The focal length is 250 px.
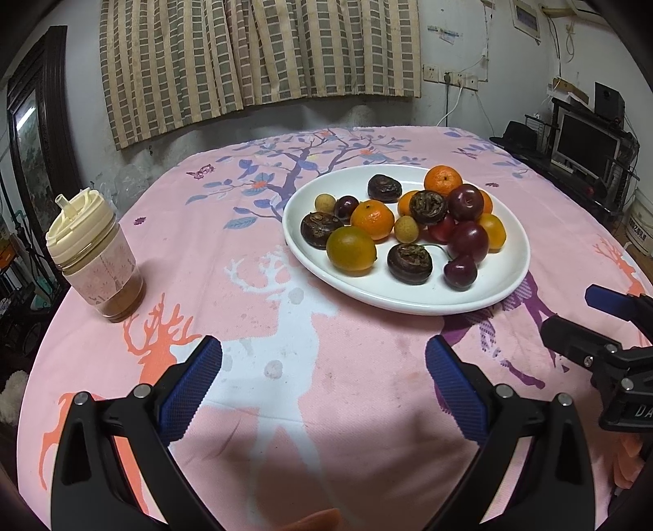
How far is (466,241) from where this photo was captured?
191 mm

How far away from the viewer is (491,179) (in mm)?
370

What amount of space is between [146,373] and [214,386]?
65 millimetres

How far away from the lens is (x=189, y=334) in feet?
0.586

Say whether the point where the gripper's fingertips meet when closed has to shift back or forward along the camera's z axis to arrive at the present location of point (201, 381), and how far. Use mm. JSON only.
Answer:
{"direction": "back", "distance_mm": 47}

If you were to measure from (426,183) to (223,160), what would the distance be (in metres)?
0.454

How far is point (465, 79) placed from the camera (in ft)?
2.797

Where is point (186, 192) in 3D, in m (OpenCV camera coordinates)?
(-0.250, -0.139, 0.398)

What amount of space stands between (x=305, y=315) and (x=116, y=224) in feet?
0.657

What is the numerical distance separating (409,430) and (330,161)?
1.431ft

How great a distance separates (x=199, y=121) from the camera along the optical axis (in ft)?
2.685

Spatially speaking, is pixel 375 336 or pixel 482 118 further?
pixel 482 118

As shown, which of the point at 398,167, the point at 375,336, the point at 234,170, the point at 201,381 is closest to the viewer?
the point at 201,381

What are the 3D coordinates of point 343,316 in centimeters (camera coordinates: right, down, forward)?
(1.6, 3.6, 18.7)

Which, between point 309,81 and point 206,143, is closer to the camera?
point 309,81

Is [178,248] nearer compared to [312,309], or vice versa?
[312,309]

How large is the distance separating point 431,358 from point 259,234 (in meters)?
0.229

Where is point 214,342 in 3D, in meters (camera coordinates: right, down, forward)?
(-0.046, 0.031, 0.097)

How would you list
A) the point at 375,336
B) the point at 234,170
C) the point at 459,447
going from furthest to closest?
the point at 234,170
the point at 375,336
the point at 459,447

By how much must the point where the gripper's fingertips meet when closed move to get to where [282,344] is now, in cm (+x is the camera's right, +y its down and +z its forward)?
(-2.9, 2.0, 4.3)

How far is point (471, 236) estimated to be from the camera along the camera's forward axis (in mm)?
189

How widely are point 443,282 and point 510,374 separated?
0.097 m

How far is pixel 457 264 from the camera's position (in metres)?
0.181

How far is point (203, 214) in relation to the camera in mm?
329

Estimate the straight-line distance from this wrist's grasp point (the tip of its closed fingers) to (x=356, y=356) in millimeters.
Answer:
46

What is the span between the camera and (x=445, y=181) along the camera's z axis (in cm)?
22.6

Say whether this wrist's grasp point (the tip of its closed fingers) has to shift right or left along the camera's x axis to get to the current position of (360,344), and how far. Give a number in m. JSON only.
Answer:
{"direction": "right", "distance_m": 0.027}
